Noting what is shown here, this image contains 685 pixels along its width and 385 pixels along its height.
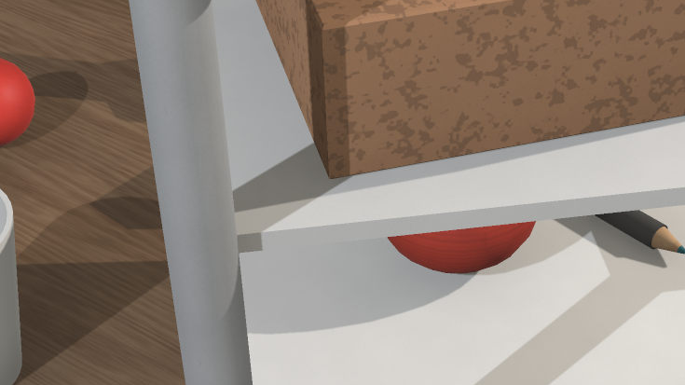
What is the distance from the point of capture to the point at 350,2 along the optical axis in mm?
343

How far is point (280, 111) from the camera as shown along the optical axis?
39.1 cm

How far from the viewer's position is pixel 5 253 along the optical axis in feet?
2.242

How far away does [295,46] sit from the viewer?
1.239 ft

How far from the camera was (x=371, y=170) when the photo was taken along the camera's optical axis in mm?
365

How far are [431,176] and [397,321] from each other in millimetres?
185

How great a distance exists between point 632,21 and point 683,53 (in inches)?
0.82

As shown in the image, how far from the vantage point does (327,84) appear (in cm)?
34.5

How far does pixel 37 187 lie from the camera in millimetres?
881

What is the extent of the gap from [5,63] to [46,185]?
89 millimetres

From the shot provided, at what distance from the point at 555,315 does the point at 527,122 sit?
0.615ft

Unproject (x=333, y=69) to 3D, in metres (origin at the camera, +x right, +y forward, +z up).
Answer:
(-0.002, 0.342, 0.031)

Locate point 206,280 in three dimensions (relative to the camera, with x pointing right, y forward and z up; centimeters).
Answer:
(-3.5, 34.3, -2.2)

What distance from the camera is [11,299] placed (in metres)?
0.708

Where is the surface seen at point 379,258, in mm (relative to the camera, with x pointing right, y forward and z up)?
(16, 571, -28)

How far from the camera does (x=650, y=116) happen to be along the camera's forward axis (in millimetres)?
378
